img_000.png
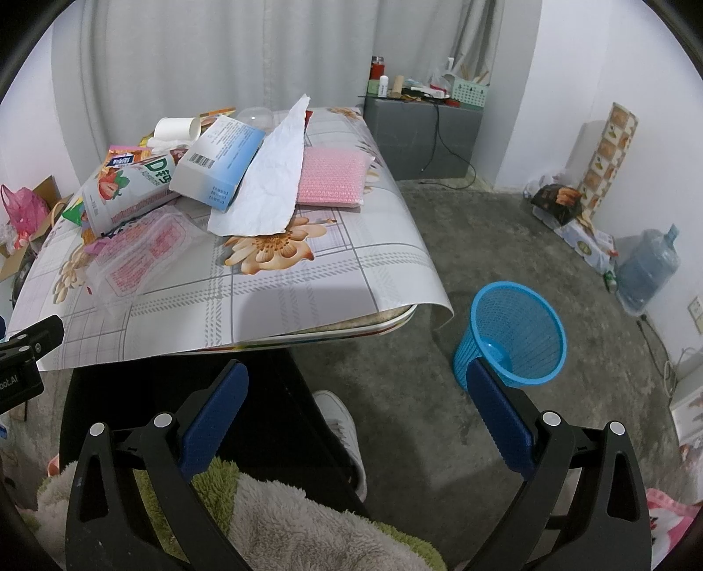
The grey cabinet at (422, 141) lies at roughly 110.1 centimetres from the camera.
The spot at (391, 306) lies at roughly 20.4 centimetres from the camera.
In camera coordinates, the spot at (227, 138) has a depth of 29.7 centimetres.
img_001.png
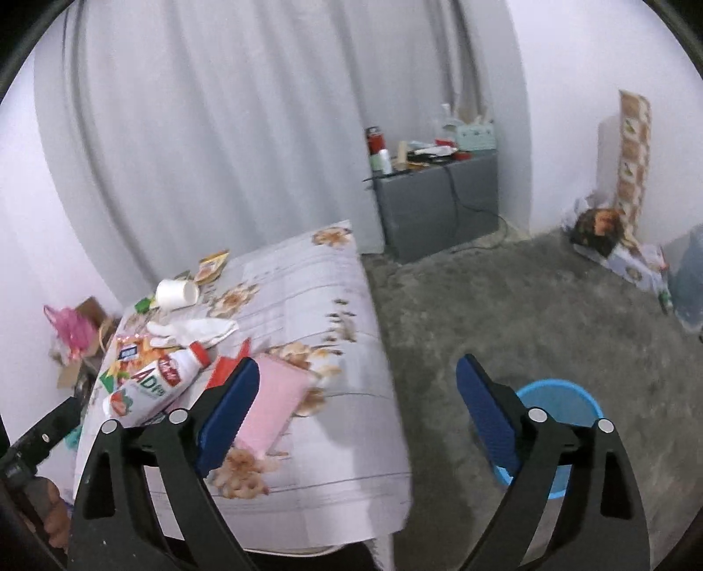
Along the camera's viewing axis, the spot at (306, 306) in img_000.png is 19.9 centimetres out.
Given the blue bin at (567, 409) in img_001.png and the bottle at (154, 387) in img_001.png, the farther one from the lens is the blue bin.
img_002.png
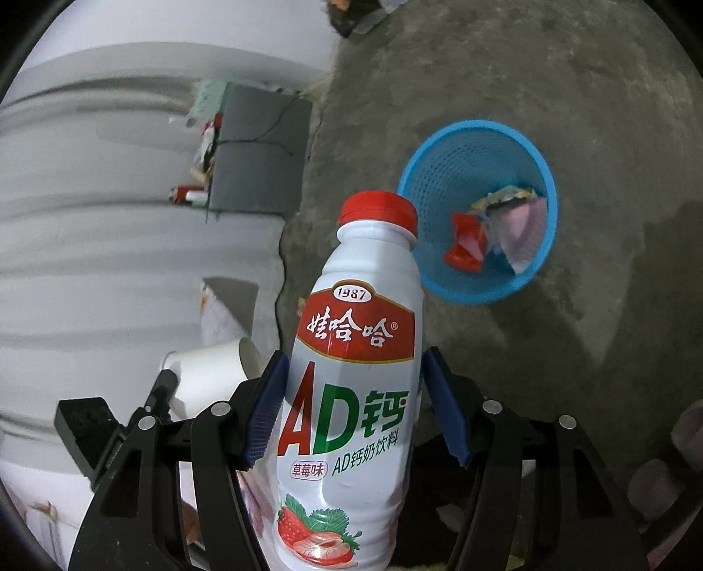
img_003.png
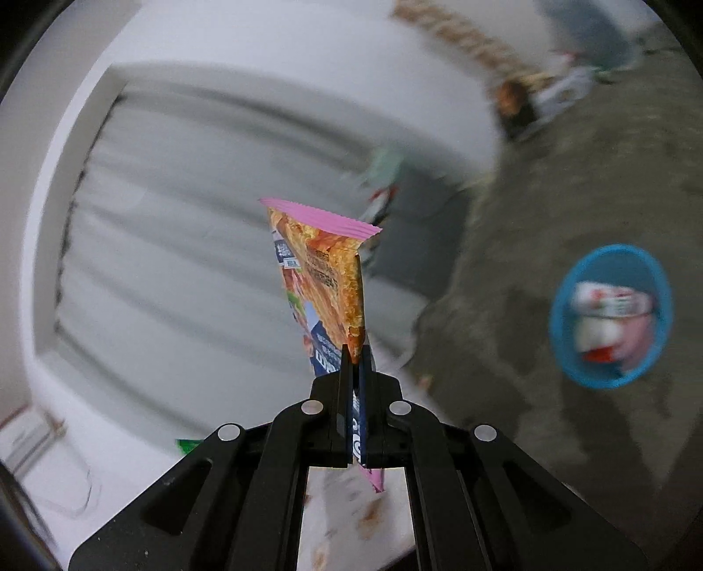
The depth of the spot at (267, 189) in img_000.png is 27.9 centimetres.
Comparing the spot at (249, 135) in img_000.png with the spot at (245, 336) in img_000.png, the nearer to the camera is the spot at (245, 336) in img_000.png.
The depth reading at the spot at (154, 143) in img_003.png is 105.6 centimetres.
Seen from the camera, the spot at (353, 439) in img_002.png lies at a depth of 8.3 centimetres.
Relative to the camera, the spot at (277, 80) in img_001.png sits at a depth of 77.1 centimetres.
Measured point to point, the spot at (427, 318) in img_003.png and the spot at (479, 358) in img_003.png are 49.1 centimetres apart.
